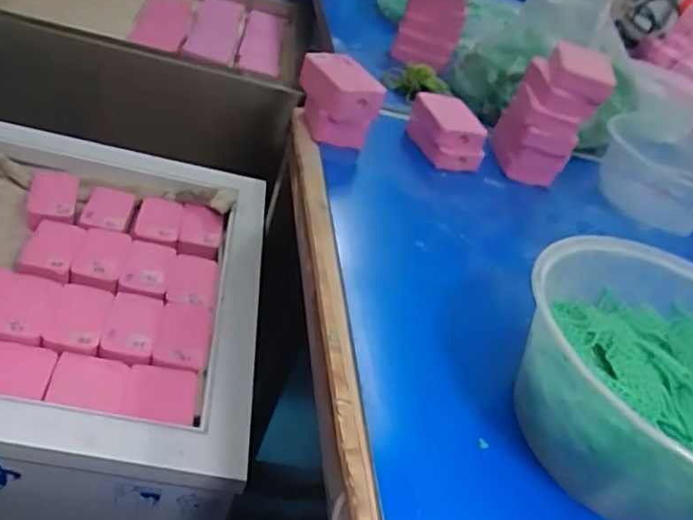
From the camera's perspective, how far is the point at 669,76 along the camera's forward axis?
898mm

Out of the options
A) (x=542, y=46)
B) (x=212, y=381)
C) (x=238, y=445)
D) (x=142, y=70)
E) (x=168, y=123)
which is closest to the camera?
(x=238, y=445)

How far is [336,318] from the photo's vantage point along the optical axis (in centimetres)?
36.9

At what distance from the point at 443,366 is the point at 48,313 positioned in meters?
0.338

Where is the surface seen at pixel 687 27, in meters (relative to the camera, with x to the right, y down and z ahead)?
(0.505, -0.350, 1.020)

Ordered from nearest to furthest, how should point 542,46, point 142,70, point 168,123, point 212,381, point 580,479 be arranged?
point 580,479 < point 212,381 < point 542,46 < point 142,70 < point 168,123

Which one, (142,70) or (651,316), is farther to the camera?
(142,70)

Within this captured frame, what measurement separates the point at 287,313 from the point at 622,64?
1.824 feet

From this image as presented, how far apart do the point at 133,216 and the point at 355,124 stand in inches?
10.61

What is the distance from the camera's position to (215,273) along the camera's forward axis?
622 millimetres

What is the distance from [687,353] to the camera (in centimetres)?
37.7

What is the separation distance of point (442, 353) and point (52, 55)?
74.3 cm

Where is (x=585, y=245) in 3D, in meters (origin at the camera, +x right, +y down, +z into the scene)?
(0.131, -0.008, 0.373)

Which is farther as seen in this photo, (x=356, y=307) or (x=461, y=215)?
(x=461, y=215)

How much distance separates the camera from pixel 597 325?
35.7cm

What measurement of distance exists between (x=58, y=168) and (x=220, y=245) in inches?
8.24

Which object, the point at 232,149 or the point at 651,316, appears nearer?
the point at 651,316

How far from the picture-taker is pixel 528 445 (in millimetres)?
357

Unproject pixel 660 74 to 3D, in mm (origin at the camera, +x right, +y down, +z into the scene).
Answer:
(413, -248, 902)

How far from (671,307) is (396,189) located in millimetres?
213

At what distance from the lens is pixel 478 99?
0.702m

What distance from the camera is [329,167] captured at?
520 mm

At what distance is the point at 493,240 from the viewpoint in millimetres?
499
